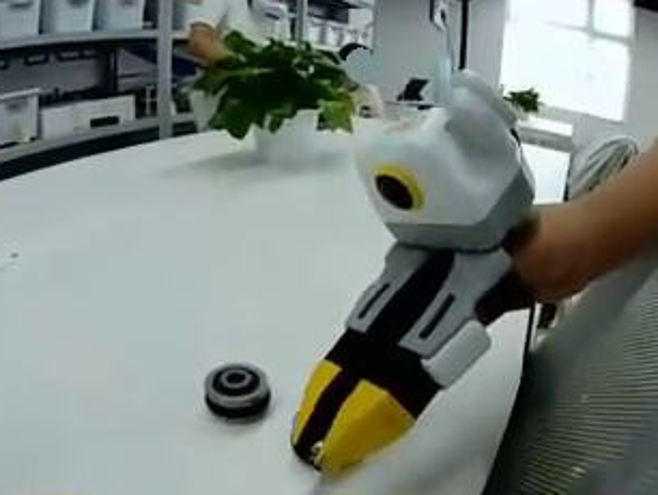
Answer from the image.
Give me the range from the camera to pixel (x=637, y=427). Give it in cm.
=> about 17.8 centimeters
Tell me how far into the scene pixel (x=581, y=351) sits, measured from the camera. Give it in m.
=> about 0.295 meters
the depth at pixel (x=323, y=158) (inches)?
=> about 43.7 inches
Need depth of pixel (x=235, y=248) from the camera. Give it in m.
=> about 0.537 meters
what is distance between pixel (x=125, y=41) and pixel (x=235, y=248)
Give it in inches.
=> about 98.7 inches
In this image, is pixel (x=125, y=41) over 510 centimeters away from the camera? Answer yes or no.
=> no
